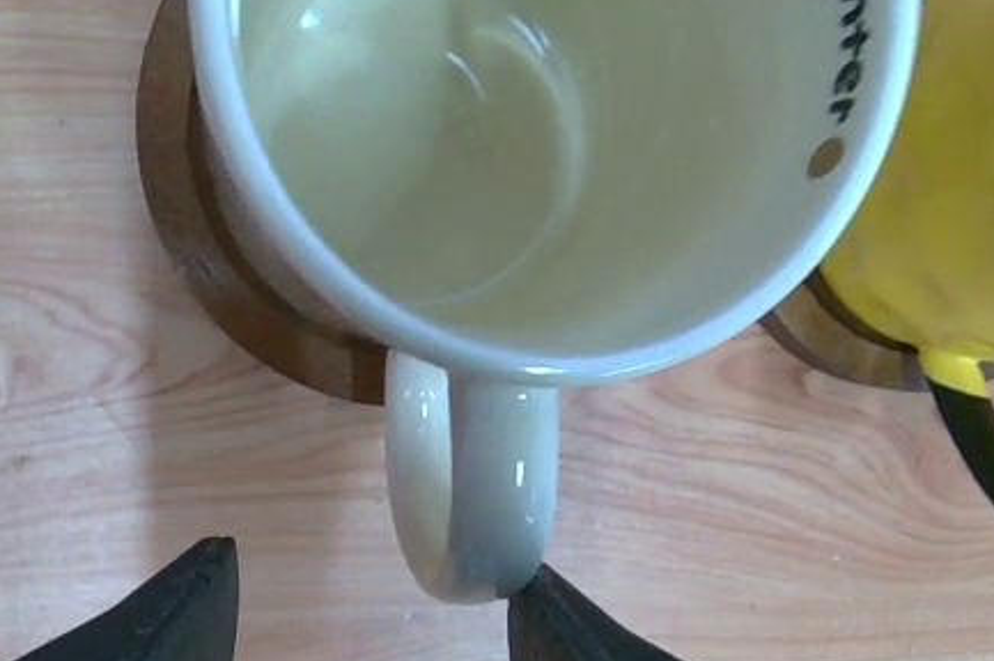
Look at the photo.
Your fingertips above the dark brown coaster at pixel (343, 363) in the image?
no

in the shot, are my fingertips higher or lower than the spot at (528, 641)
higher

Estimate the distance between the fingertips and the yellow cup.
11.8 cm

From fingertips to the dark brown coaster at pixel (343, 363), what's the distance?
5.7 cm

